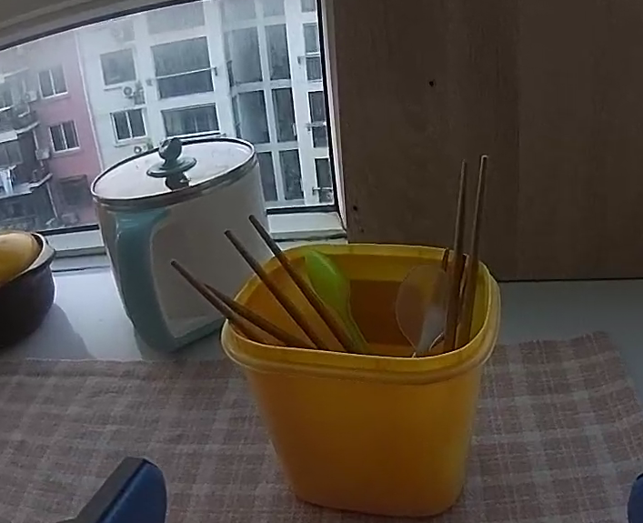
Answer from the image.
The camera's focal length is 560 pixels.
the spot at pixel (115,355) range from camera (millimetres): 532
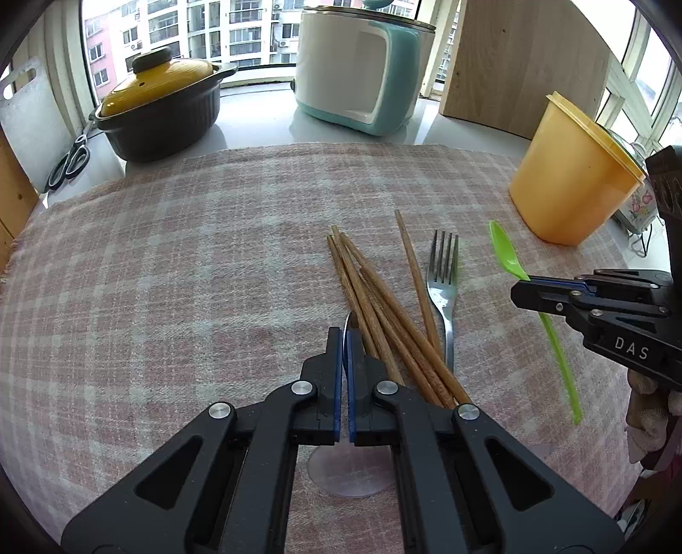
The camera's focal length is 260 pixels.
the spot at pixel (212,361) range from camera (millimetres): 131
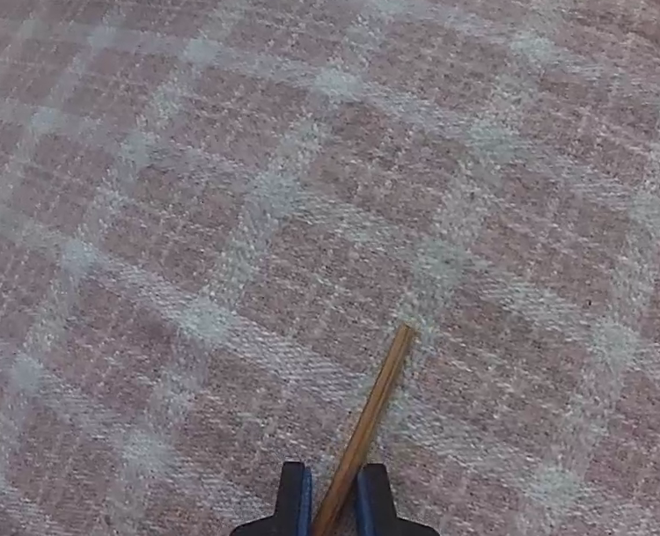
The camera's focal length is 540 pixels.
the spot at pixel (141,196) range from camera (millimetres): 156
